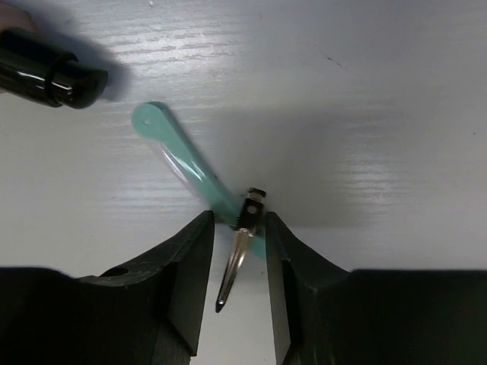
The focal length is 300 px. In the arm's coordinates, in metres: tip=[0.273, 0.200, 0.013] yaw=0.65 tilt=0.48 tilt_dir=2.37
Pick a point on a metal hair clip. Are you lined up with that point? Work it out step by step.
Metal hair clip: at (253, 208)
Spot straight below the gripper: (238, 218)
Error right in the image ≈ 0.008 m
Error up in the image ≈ 0.009 m
Image right, in the arm's axes = (cos(yaw), sin(yaw)) = (cos(0.65), sin(0.65)) = (0.796, 0.605)
Image up, in the arm's axes = (-sin(yaw), cos(yaw)) = (-0.605, 0.796)
Move = error right × image right + error up × image up = 0.008 × (0.796, 0.605) + 0.009 × (-0.605, 0.796) = (0.001, 0.012) m
New position = tip + move = (0.273, 0.200) + (0.001, 0.012) = (0.274, 0.212) m
Distance to move = √(0.001² + 0.012²) = 0.012 m
Lined up (within 0.02 m)? 0.012 < 0.02, so yes
